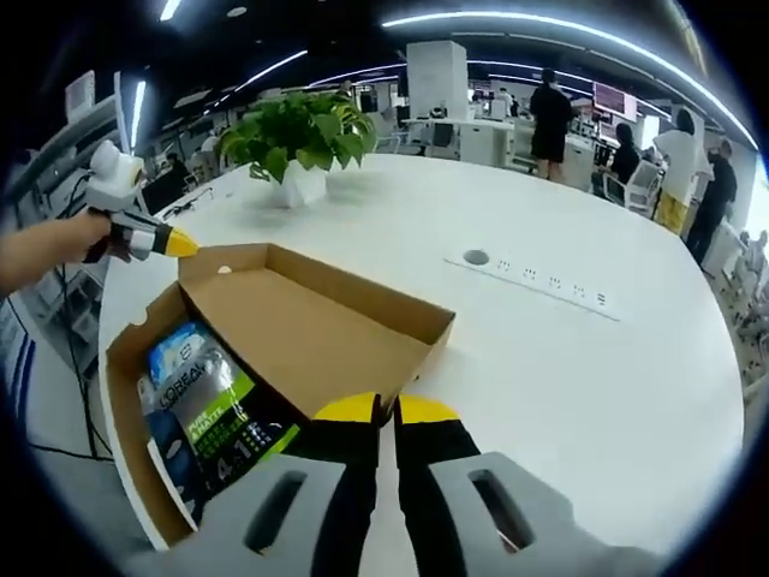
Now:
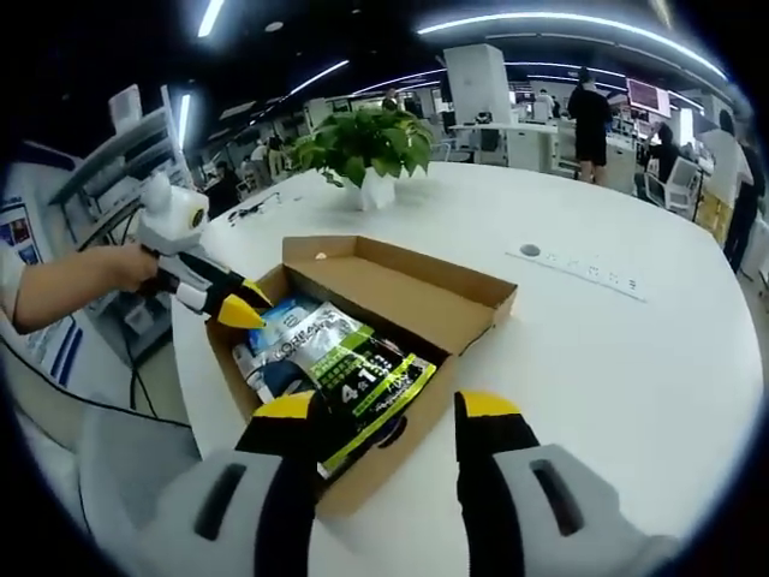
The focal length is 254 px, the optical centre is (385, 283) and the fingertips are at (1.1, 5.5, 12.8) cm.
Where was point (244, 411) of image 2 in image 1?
[132, 470]
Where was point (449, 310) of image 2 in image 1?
[373, 348]
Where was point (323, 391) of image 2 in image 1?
[199, 460]
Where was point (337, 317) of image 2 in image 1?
[218, 360]
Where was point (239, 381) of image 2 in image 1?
[134, 428]
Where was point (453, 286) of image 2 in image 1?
[379, 314]
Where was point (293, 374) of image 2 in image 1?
[175, 431]
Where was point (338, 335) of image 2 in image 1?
[216, 386]
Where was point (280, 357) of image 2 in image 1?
[165, 405]
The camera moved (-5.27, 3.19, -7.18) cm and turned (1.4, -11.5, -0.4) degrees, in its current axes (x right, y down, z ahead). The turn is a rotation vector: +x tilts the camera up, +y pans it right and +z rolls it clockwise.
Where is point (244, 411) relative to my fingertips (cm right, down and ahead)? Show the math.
Same point in image 1: (132, 470)
Lens distortion: too large to triangulate
Estimated depth ≈ 17.5 cm
Right of the camera ≈ -12.3 cm
Down from the camera ≈ 11.1 cm
Offset = (right, down, depth) - fingertips = (-12.3, 11.1, 17.5) - (1.1, 5.5, 12.8) = (-13.4, 5.6, 4.7) cm
Between the fingers? no
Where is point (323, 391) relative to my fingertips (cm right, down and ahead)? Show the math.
Same point in image 1: (199, 460)
Lens distortion: too large to triangulate
Estimated depth ≈ 19.8 cm
Right of the camera ≈ -5.3 cm
Down from the camera ≈ 9.2 cm
Offset = (right, down, depth) - fingertips = (-5.3, 9.2, 19.8) - (1.1, 5.5, 12.8) = (-6.4, 3.7, 7.0) cm
Between the fingers? no
